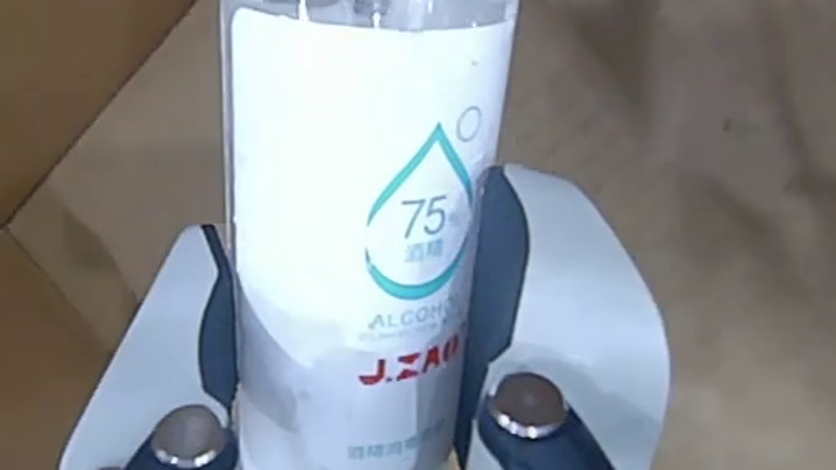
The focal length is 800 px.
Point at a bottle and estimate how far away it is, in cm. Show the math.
Pixel: (367, 25)
Edge pixels: (222, 25), (513, 25)
Span in the image = 513 - 222 = 291 px
Real span: about 3.5 cm
Distance from the camera = focal length * real span / span in the image = 800 * 3.5 / 291 = 9.6 cm
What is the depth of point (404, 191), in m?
0.097
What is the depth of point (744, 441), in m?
0.186
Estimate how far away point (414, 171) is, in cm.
9.6
